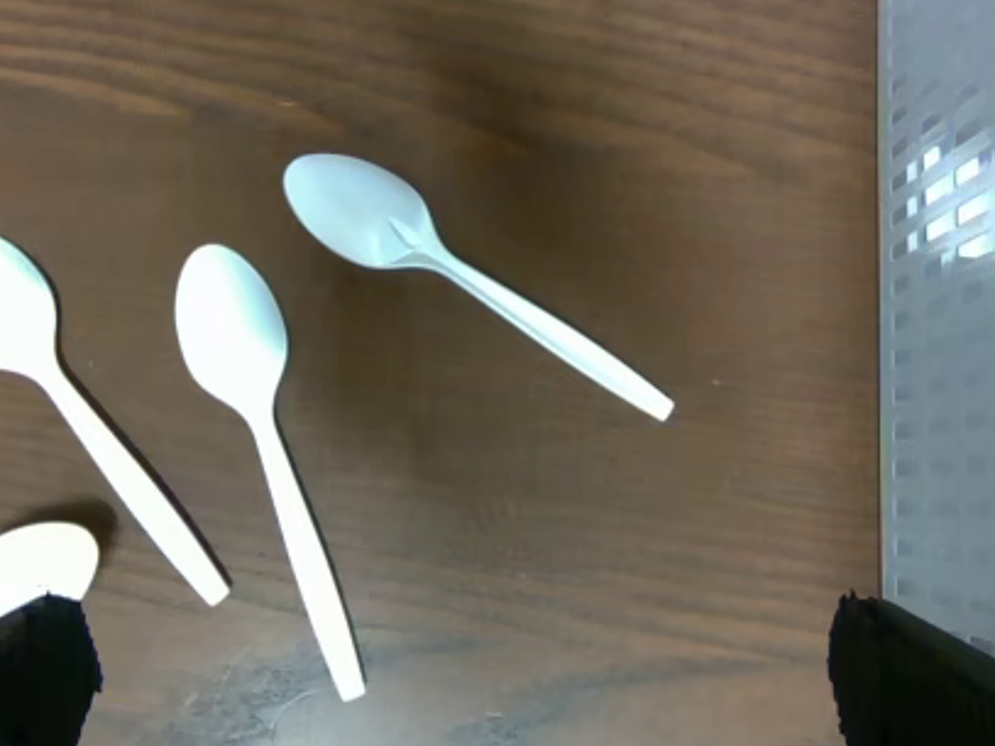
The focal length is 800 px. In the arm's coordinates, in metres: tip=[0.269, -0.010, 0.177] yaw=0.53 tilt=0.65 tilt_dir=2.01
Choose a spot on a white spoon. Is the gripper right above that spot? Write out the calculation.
White spoon: at (233, 336)
Spot straight below the gripper: (413, 558)
Gap right in the image ≈ -0.066 m
Gap up in the image ≈ 0.077 m
Image right, in the arm's axes = (cos(yaw), sin(yaw)) = (cos(0.53), sin(0.53)) = (0.863, 0.506)
Image up, in the arm's axes = (-sin(yaw), cos(yaw)) = (-0.506, 0.863)
Move = gap right * image right + gap up * image up = -0.066 * (0.863, 0.506) + 0.077 * (-0.506, 0.863) = (-0.096, 0.033) m
New position = tip + move = (0.269, -0.010) + (-0.096, 0.033) = (0.173, 0.023) m
Distance to move = sqrt((-0.096)^2 + 0.033^2) = 0.102 m
Lined up (within 0.02 m)? 0.102 >= 0.02, so no
